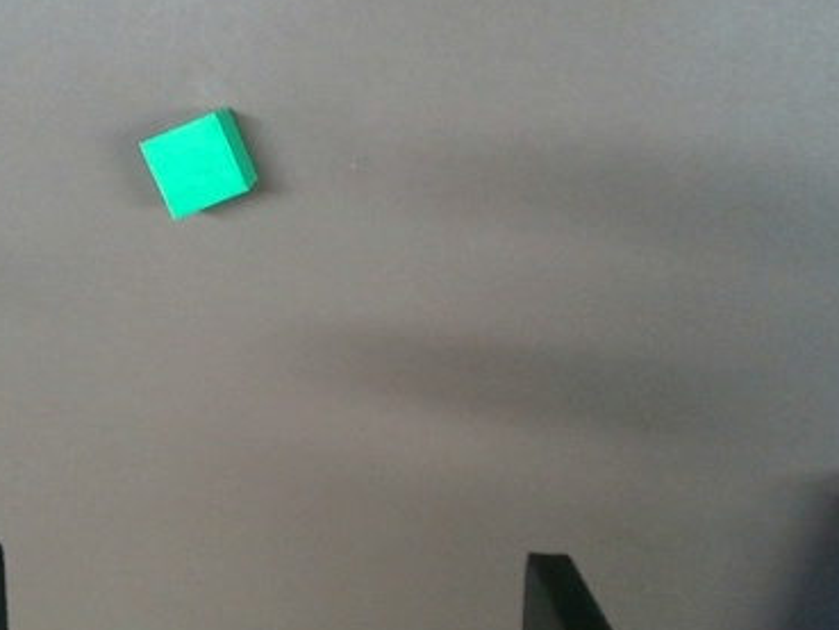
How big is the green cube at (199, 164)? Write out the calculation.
Real span: about 4.0 cm
Endpoints: (155, 183), (246, 146)
Apparent span = sqrt((246 - 155)^2 + (183 - 146)^2) = 98 px
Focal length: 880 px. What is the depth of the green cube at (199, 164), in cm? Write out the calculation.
Distance = focal length * real span / apparent span = 880 * 4.0 / 98 = 35.9 cm
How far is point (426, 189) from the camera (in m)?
0.38
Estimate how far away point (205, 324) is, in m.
0.41
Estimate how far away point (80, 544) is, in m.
0.44
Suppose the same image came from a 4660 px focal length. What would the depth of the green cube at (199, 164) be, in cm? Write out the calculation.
Distance = focal length * real span / apparent span = 4660 * 4.0 / 98 = 190.2 cm
